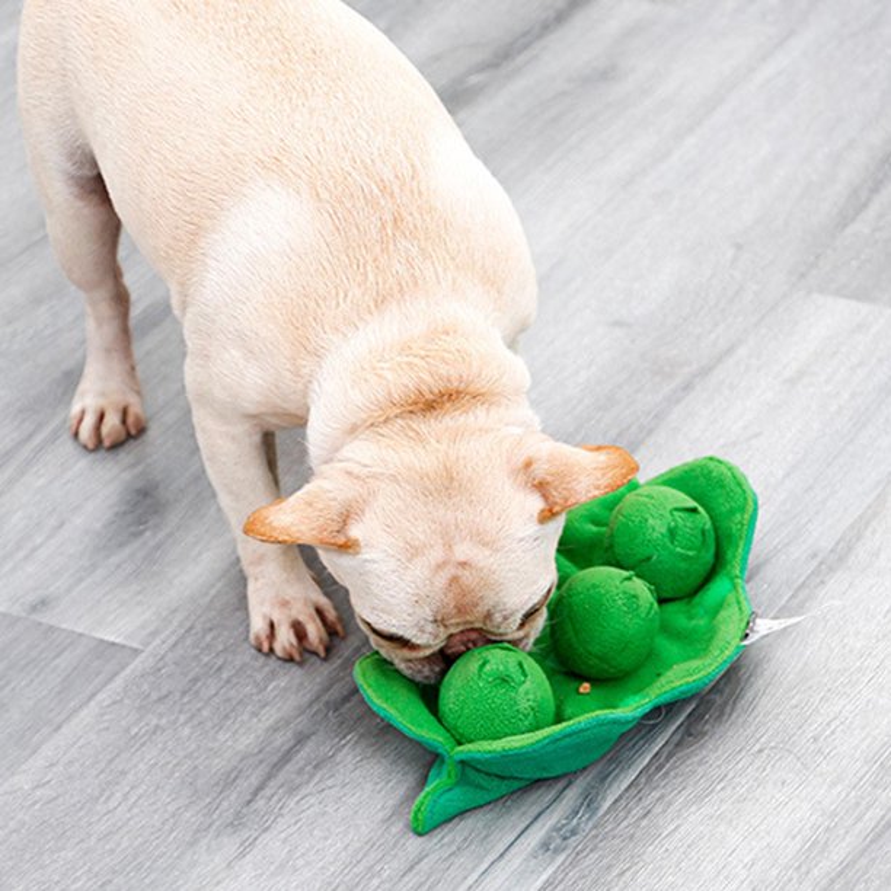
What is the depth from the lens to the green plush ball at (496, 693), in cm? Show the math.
Edges: (437, 699), (555, 699)
Real size parallel to the image plane ≈ 6.5 cm
Size in the image = 555 - 437 = 118 px
Focal length ≈ 2970 px
Depth = focal length · real size / size in the image = 2970 · 6.5 / 118 = 163.6 cm
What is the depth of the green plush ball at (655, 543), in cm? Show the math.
Edges: (662, 485), (662, 602)
Real size parallel to the image plane ≈ 6.9 cm
Size in the image = 602 - 485 = 117 px
Depth = focal length · real size / size in the image = 2970 · 6.9 / 117 = 175.2 cm
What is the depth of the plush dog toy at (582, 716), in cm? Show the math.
Edges: (400, 732), (756, 494)
Real size parallel to the image plane ≈ 24.5 cm
Size in the image = √((756 - 400)² + (732 - 494)²) = 428 px
Depth = focal length · real size / size in the image = 2970 · 24.5 / 428 = 170.0 cm
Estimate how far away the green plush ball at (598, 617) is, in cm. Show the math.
Edges: (603, 565), (603, 681)
Real size parallel to the image plane ≈ 6.6 cm
Size in the image = 681 - 565 = 116 px
Depth = focal length · real size / size in the image = 2970 · 6.6 / 116 = 169.0 cm
